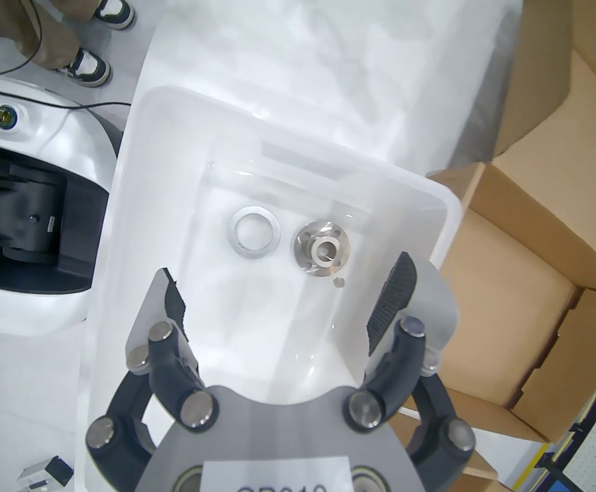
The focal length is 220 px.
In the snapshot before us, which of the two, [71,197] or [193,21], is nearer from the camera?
[193,21]

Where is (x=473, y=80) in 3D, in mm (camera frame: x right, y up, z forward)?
(197, 177, 222)

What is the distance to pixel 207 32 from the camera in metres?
0.193

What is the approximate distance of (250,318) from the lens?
245 mm

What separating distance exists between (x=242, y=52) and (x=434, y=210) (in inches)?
8.59

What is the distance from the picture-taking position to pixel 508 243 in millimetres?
258

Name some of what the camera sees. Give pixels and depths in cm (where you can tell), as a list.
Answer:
- white bin (442, 200): 13.7 cm
- ring (253, 231)
- hub (323, 248): 21.9 cm

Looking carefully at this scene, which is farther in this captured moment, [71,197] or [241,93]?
[71,197]

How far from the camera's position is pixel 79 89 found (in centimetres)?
75.0

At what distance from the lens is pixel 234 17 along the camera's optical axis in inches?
7.58

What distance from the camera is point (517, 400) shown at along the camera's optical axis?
0.288 metres

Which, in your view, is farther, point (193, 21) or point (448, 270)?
point (448, 270)

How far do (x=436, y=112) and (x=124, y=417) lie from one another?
322 mm

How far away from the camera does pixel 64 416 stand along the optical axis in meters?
0.892

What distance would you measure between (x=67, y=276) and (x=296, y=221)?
628 mm

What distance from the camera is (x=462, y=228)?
248mm

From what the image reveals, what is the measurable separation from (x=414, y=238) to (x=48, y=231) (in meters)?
0.774

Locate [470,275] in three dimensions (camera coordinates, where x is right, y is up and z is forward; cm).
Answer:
(21.4, -3.9, 26.0)
